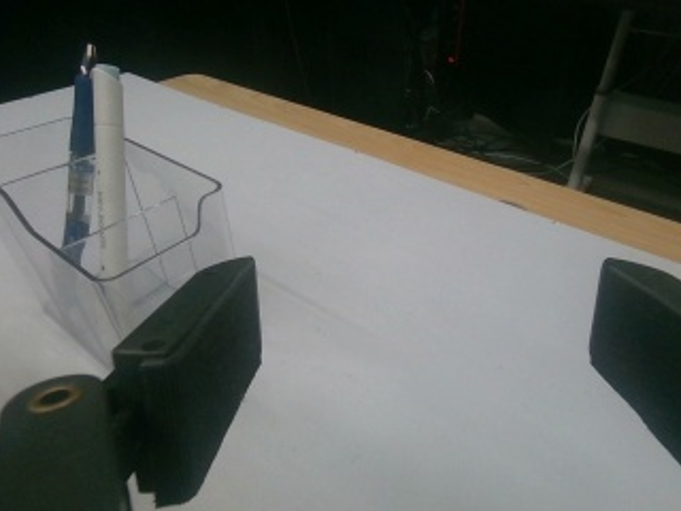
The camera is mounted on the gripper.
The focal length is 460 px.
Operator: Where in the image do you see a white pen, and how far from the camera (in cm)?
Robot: (111, 169), 23.2 cm
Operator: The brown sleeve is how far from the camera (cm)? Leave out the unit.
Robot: not in the image
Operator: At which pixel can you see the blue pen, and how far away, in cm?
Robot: (79, 160), 23.4 cm
